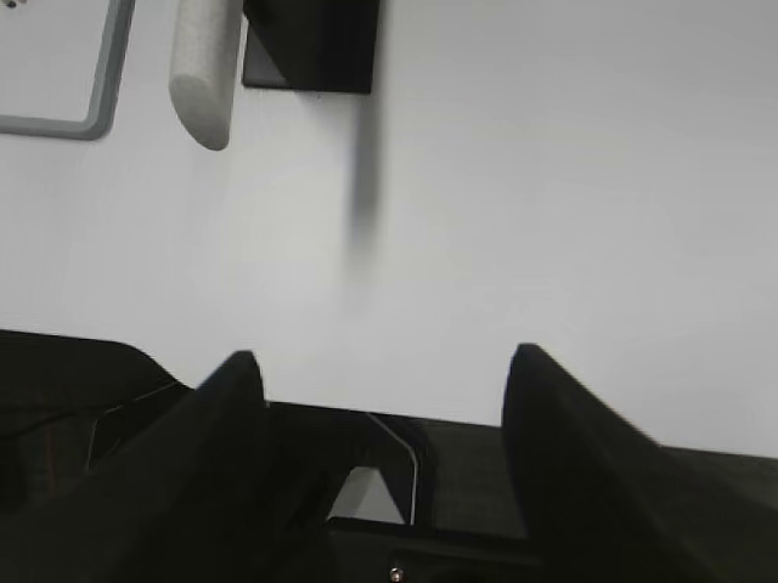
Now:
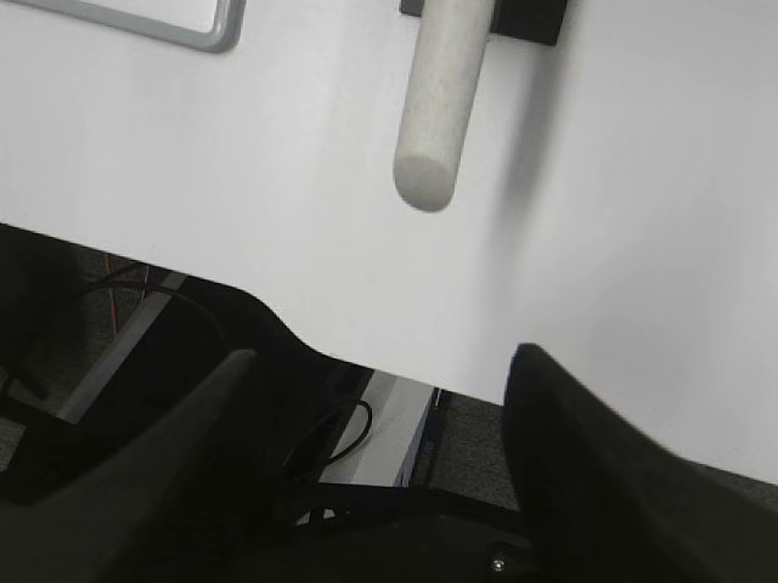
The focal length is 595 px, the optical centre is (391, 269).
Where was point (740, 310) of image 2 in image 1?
[578, 286]
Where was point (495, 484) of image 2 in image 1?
out of view
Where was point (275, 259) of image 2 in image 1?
[147, 311]
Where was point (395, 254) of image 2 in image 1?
[260, 287]
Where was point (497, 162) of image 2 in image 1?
[340, 191]
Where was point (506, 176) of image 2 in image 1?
[349, 202]
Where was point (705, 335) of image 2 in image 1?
[554, 315]
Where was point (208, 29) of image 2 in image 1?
[83, 118]
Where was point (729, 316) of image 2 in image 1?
[570, 293]
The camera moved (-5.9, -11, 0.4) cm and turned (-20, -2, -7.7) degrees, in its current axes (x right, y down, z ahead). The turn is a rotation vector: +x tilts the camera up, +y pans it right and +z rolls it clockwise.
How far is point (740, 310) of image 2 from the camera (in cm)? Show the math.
Match in image 1: (578, 286)
Lens distortion: small
Without the rotation = (578, 286) rotated by (20, 2, 7.7) degrees = (621, 100)
Shift in y = 100 − 310 = -210 px
Pixels from centre = 100 − 269 = -169 px
Depth = (focal length × move down − pixels from centre × move ahead) ÷ shift = (595 × (-11) − (-169) × 0.4) ÷ (-210) = (-6545 − (-67.6)) ÷ (-210) = -6477.4 ÷ (-210) = 30.8 cm
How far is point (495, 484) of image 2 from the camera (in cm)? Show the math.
Match in image 1: out of view, so can't triangulate
Depth by eye ≈ 116.5 cm
